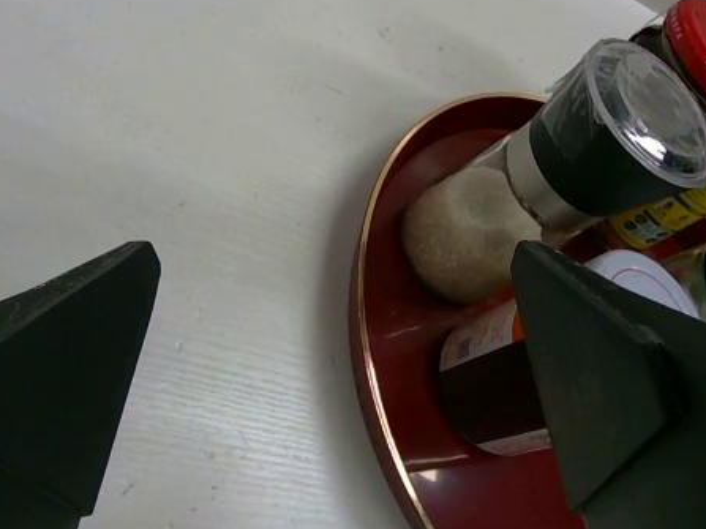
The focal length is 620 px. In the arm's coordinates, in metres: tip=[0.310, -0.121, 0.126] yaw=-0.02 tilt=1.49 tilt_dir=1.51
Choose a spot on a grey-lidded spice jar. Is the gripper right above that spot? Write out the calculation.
Grey-lidded spice jar: pixel (621, 139)
Where the gripper would land: (194, 379)
Gap right in the picture ≈ 0.093 m
Gap up in the picture ≈ 0.055 m
Picture right, in the arm's axes = (cos(yaw), sin(yaw)) = (cos(-0.02), sin(-0.02)) = (1.000, -0.020)
Picture up, in the arm's axes = (-sin(yaw), cos(yaw)) = (0.020, 1.000)
Move = gap right · picture right + gap up · picture up = 0.093 · (1.000, -0.020) + 0.055 · (0.020, 1.000) = (0.094, 0.053) m
New position = tip + move = (0.310, -0.121) + (0.094, 0.053) = (0.404, -0.068) m
Distance to move = √(0.094² + 0.053²) = 0.108 m
Lined up (within 0.02 m)? 0.108 ≥ 0.02, so no
